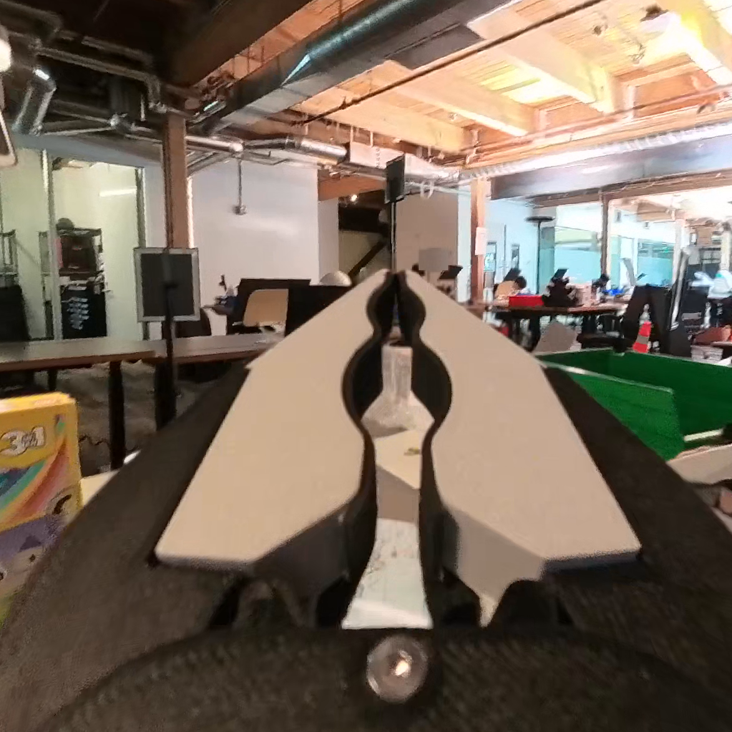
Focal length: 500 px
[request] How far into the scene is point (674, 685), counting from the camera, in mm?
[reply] About 50 mm.
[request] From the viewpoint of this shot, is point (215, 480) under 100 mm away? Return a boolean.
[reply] True
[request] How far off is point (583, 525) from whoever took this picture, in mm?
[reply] About 68 mm.
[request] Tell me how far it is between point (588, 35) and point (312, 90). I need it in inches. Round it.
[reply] About 109 in.
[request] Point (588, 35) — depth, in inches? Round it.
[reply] About 175 in.
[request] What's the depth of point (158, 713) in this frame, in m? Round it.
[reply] About 0.05 m.
